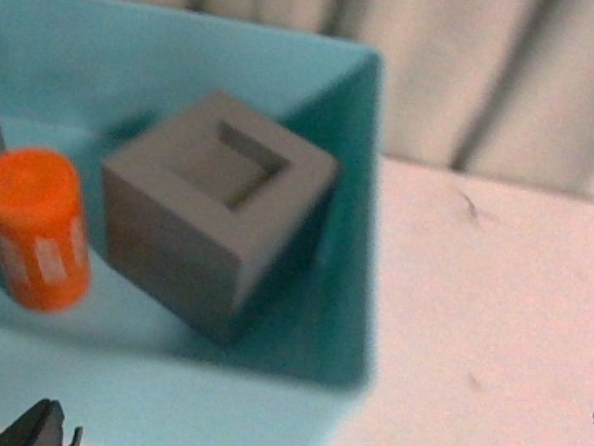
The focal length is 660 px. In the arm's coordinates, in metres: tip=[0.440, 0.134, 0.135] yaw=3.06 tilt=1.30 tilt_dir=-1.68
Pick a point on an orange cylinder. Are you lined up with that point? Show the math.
Orange cylinder: pixel (27, 186)
Spot straight below the gripper: below the image
Gap right in the image ≈ -0.102 m
Gap up in the image ≈ 0.185 m
Image right, in the arm's axes = (cos(yaw), sin(yaw)) = (cos(3.06), sin(3.06)) = (-0.997, 0.082)
Image up, in the arm's axes = (-sin(yaw), cos(yaw)) = (-0.082, -0.997)
Move = gap right * image right + gap up * image up = -0.102 * (-0.997, 0.082) + 0.185 * (-0.082, -0.997) = (0.087, -0.193) m
New position = tip + move = (0.440, 0.134) + (0.087, -0.193) = (0.527, -0.059) m
Distance to move = sqrt(0.087^2 + (-0.193)^2) = 0.212 m
Lined up (within 0.02 m)? 0.212 >= 0.02, so no
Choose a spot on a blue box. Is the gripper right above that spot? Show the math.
Blue box: pixel (87, 67)
Spot straight below the gripper: below the image
Gap right in the image ≈ -0.102 m
Gap up in the image ≈ 0.332 m
Image right, in the arm's axes = (cos(yaw), sin(yaw)) = (cos(3.06), sin(3.06)) = (-0.997, 0.082)
Image up, in the arm's axes = (-sin(yaw), cos(yaw)) = (-0.082, -0.997)
Move = gap right * image right + gap up * image up = -0.102 * (-0.997, 0.082) + 0.332 * (-0.082, -0.997) = (0.074, -0.339) m
New position = tip + move = (0.440, 0.134) + (0.074, -0.339) = (0.514, -0.205) m
Distance to move = sqrt(0.074^2 + (-0.339)^2) = 0.347 m
Lined up (within 0.02 m)? 0.347 >= 0.02, so no
